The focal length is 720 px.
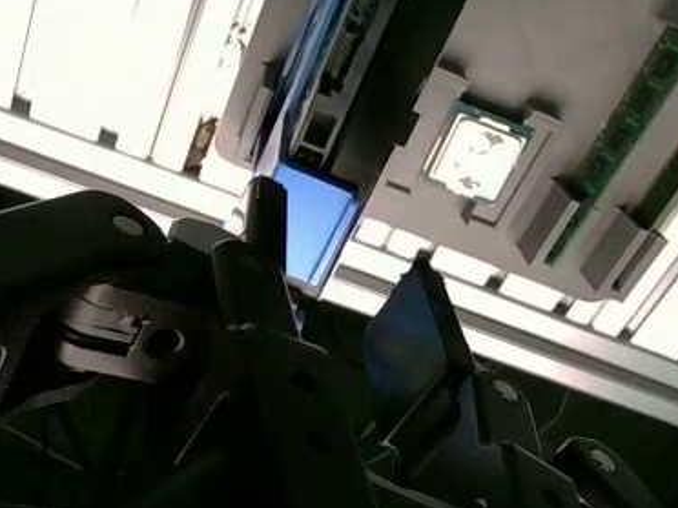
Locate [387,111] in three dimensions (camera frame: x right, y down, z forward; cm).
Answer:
(1.1, -3.2, 16.7)

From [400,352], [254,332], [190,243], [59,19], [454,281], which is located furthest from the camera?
[454,281]

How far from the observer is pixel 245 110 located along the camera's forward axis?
12.38 inches

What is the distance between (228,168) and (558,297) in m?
0.178

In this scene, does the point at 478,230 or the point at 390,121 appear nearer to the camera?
the point at 390,121

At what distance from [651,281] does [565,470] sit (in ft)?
0.922

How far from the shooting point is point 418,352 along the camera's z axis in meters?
0.142

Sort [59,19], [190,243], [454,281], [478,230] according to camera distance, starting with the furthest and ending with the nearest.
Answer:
[454,281], [478,230], [59,19], [190,243]

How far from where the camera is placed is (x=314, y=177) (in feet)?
0.555

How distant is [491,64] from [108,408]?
1222 mm

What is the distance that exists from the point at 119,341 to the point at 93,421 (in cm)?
136.8

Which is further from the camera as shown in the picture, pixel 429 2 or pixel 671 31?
pixel 671 31

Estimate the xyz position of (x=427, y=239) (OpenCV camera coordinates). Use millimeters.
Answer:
(42, -6, 350)

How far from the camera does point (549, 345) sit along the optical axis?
39.0 centimetres

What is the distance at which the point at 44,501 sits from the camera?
148.3cm

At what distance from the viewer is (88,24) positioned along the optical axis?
0.994ft

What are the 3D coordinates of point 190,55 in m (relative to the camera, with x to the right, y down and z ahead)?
(-0.064, -0.085, 0.312)

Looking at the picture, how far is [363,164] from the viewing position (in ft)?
0.565

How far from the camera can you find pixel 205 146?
1.092 feet

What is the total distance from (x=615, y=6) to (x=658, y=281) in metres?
0.141

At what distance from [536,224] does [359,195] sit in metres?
0.182

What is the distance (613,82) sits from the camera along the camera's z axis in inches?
12.59

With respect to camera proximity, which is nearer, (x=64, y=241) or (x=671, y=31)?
(x=64, y=241)
